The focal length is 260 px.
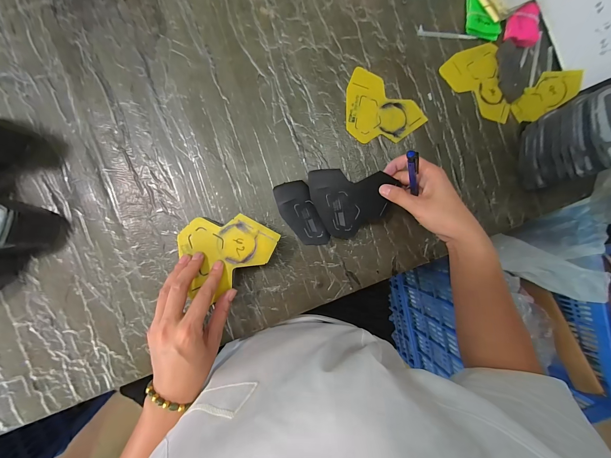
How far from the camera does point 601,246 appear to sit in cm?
62.7

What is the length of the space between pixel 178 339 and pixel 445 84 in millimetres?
513

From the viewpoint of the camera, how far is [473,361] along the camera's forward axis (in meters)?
0.34

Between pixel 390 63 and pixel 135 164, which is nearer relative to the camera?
pixel 135 164

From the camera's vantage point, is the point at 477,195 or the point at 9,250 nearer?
the point at 9,250

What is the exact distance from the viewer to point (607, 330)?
680 millimetres

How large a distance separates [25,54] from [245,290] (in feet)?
1.37

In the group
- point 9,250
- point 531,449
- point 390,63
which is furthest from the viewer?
point 390,63

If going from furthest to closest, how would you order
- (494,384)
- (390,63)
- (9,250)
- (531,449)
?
(390,63)
(9,250)
(494,384)
(531,449)

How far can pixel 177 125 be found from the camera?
365mm

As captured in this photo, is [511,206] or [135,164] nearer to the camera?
[135,164]

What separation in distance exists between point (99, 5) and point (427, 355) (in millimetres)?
1131

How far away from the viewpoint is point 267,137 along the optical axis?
0.38 m

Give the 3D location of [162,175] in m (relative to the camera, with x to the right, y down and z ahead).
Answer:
(-0.199, -0.075, 0.361)

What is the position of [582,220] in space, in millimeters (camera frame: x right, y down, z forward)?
(700, -21, 656)

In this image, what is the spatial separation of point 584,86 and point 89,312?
0.81 metres

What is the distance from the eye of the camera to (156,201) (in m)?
0.36

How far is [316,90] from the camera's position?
1.277 feet

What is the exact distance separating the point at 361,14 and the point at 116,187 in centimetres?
43.8

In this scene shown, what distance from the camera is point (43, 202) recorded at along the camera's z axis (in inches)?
13.39

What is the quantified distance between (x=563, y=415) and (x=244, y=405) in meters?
0.28

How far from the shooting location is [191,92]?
1.200ft

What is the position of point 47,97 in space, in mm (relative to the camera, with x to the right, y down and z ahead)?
(-337, -173, 339)
